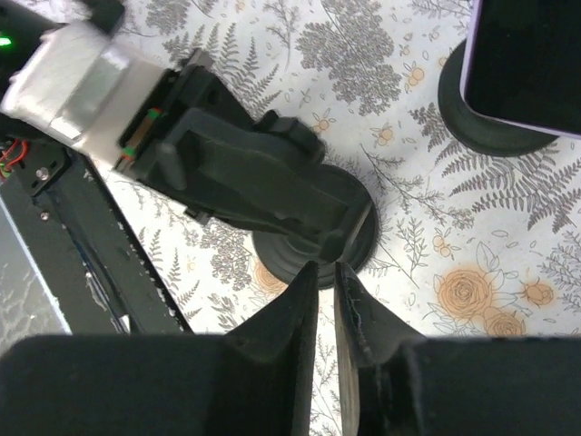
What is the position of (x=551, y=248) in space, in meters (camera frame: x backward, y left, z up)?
(-0.290, -0.207, -0.024)

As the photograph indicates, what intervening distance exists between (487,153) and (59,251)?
466 mm

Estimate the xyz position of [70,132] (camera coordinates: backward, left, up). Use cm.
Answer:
(-16.2, 8.6, 3.4)

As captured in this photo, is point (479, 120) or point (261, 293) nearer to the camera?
point (479, 120)

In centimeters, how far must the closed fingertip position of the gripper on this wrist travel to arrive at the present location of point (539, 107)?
12.1

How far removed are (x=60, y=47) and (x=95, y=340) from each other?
0.15m

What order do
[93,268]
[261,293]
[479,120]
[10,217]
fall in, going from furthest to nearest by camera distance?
[10,217]
[93,268]
[261,293]
[479,120]

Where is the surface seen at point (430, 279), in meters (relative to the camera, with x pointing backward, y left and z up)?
(-0.323, -0.120, -0.052)

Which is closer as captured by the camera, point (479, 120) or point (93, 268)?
point (479, 120)

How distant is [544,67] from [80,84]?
0.18 metres

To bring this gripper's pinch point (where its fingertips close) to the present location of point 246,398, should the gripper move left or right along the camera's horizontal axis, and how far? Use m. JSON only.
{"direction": "left", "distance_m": 0.018}

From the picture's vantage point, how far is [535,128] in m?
0.17

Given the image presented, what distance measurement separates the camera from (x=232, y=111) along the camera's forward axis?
0.712 feet

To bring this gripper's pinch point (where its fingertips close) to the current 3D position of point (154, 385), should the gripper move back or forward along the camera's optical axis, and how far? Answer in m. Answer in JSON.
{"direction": "back", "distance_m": 0.115}

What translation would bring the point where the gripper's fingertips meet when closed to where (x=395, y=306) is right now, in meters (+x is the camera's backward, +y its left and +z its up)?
(-0.184, -0.077, -0.057)

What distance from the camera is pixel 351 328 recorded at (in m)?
0.08

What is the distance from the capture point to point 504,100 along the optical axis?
0.558 feet

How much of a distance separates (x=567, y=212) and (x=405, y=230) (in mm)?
128

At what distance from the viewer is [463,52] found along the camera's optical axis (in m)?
0.32

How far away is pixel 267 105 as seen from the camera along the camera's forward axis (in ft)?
1.30

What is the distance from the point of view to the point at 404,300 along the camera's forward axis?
12.99 inches

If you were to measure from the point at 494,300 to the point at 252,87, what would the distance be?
0.30 metres

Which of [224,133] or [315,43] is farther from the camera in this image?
[315,43]

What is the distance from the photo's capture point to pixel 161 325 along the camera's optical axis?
16.47 inches

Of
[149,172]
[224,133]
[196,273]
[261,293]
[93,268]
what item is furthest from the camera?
[93,268]

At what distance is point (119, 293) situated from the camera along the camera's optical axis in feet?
1.45

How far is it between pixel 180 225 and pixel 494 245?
304 millimetres
